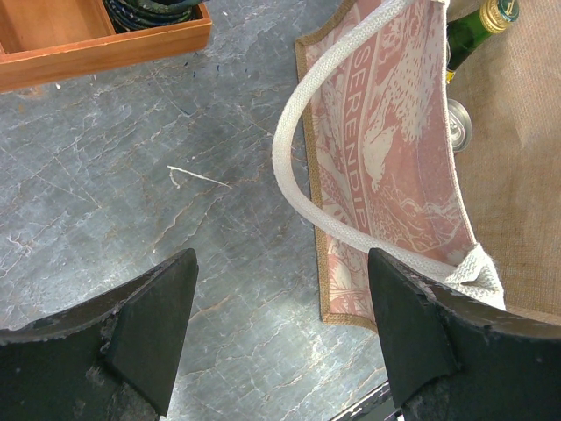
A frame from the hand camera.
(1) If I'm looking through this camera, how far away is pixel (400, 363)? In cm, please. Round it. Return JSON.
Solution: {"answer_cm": 11}
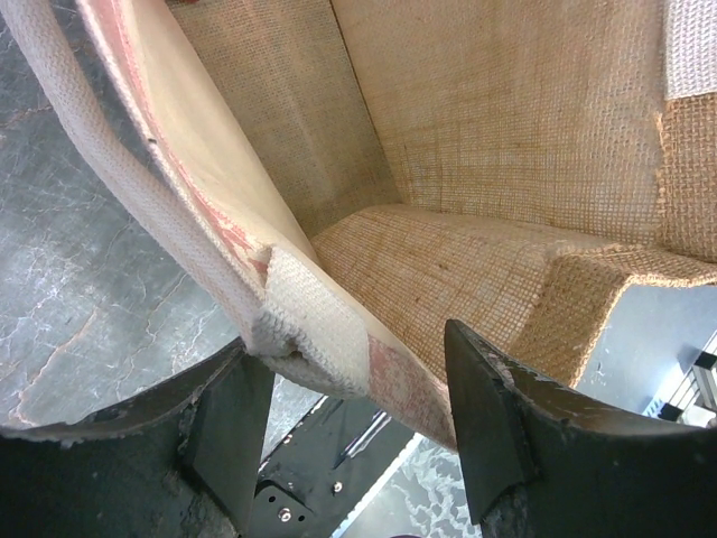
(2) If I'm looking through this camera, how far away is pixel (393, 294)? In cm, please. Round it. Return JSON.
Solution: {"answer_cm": 22}
